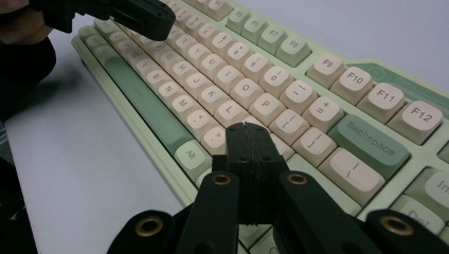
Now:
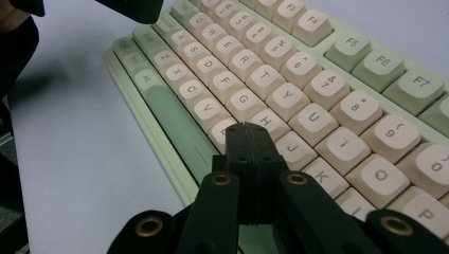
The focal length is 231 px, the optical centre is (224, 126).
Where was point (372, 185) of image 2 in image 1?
[240, 94]
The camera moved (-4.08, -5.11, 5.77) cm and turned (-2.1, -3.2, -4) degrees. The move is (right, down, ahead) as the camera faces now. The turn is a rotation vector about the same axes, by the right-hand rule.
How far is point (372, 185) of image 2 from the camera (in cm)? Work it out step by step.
In image 1: (240, 94)
Lens distortion: small
Corrected for the turn = (240, 94) rotated by (2.1, 3.2, 4) degrees = (256, 87)
Parallax in x = 256 − 372 = -116 px
Pixels from centre = 256 − 224 = 32 px
Depth = (focal length × move right − pixels from centre × move ahead) ÷ parallax = (231 × (-4.08) − 32 × 5.77) ÷ (-116) = (-942.48 − 184.64) ÷ (-116) = -1127.12 ÷ (-116) = 9.7 cm
